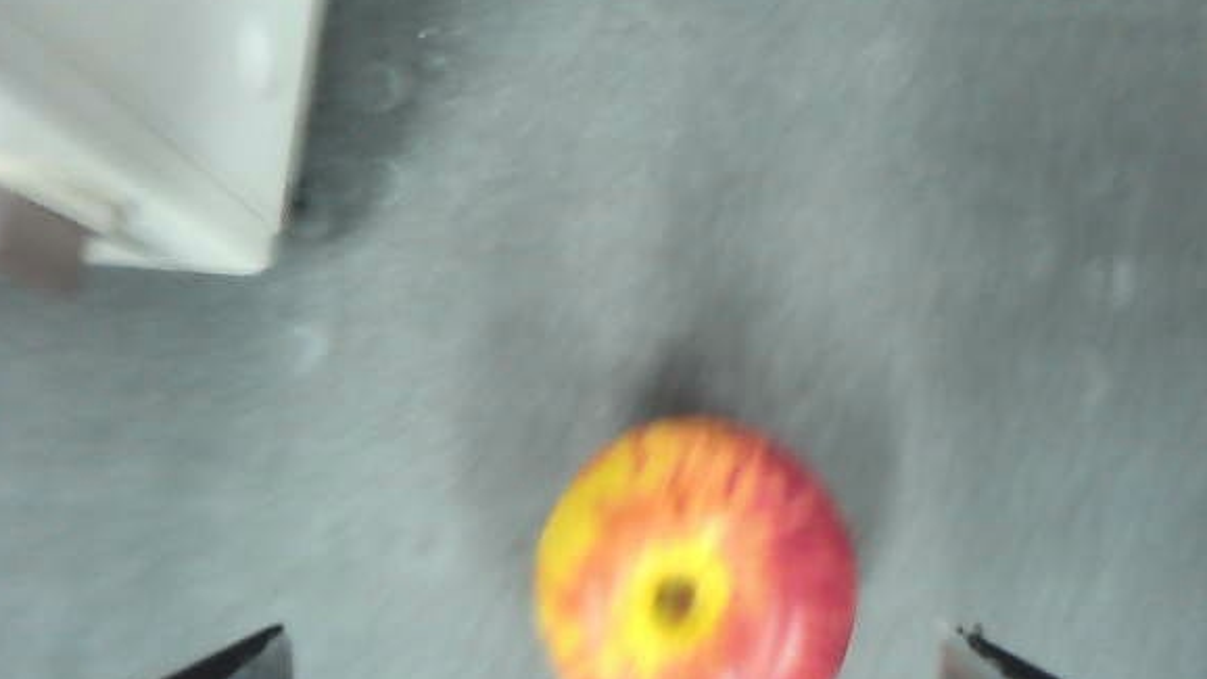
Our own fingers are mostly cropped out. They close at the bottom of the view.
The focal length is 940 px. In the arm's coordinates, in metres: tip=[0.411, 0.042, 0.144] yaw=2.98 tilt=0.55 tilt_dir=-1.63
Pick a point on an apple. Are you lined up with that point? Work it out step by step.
Apple: at (698, 575)
Where the gripper would land: (644, 645)
Gap right in the picture ≈ 0.012 m
Gap up in the picture ≈ 0.015 m
Picture right, in the arm's axes = (cos(yaw), sin(yaw)) = (cos(2.98), sin(2.98)) = (-0.987, 0.161)
Picture up, in the arm's axes = (-sin(yaw), cos(yaw)) = (-0.161, -0.987)
Move = gap right × picture right + gap up × picture up = 0.012 × (-0.987, 0.161) + 0.015 × (-0.161, -0.987) = (-0.014, -0.013) m
Goal = tip + move = (0.411, 0.042) + (-0.014, -0.013) = (0.397, 0.029) m
Length of the move = √((-0.014)² + (-0.013)²) = 0.019 m
Lined up (within 0.02 m)? 0.019 < 0.02, so yes
